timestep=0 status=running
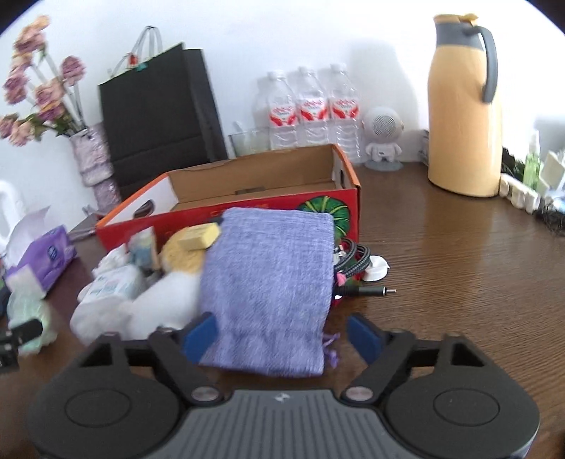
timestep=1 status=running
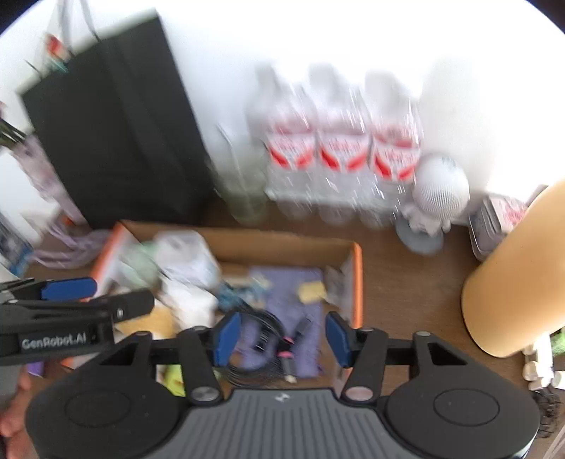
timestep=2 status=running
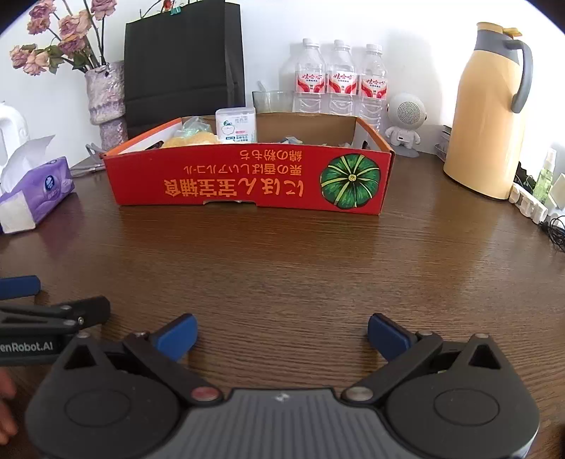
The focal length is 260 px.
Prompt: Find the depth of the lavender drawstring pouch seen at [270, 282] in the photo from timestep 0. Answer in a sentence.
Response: The distance from the camera to the lavender drawstring pouch seen at [270, 282] in the photo from timestep 0 is 6.9 in.

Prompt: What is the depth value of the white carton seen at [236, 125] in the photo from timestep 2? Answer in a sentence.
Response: The picture puts the white carton seen at [236, 125] in the photo from timestep 2 at a depth of 14.6 in.

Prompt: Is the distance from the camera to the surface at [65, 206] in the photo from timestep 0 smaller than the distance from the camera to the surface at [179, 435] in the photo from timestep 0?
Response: no

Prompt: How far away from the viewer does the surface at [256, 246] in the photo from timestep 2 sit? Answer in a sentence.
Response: Seen from the camera, the surface at [256, 246] in the photo from timestep 2 lies at a depth of 8.7 in.

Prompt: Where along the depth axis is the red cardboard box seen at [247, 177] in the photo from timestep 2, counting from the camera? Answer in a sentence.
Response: The depth of the red cardboard box seen at [247, 177] in the photo from timestep 2 is 9.8 in.

